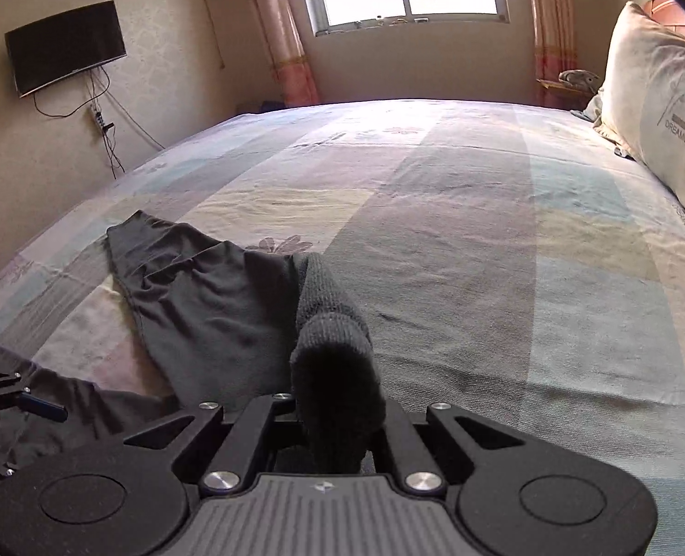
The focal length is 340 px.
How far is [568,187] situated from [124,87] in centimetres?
229.4

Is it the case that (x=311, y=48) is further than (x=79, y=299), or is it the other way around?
(x=311, y=48)

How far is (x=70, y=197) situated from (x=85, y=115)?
1.621 ft

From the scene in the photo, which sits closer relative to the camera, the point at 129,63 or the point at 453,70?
the point at 129,63

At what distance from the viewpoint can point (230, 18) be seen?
2034mm

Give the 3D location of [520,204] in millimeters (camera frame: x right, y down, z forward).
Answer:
(251, -106, 427)

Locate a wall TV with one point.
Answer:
(64,47)

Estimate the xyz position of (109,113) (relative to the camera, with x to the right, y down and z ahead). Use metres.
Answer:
(-1.371, -1.026, 1.523)

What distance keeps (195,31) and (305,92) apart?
101.1cm

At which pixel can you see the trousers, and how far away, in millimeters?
(207, 318), 347 millimeters

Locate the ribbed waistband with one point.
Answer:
[335, 354]

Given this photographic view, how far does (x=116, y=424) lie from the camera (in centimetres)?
23.5

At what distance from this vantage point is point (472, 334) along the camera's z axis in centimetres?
27.2

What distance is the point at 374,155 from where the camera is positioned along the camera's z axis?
0.679m

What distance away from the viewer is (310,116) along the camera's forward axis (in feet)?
3.969

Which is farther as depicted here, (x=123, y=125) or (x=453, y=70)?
(x=453, y=70)

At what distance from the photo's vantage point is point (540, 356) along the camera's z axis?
240 mm

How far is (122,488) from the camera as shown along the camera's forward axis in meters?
0.045

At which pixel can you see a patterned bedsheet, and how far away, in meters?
(473, 216), 0.419 meters

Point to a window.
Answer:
(408,5)

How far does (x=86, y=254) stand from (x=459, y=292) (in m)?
0.717

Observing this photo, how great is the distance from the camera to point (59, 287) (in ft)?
1.632
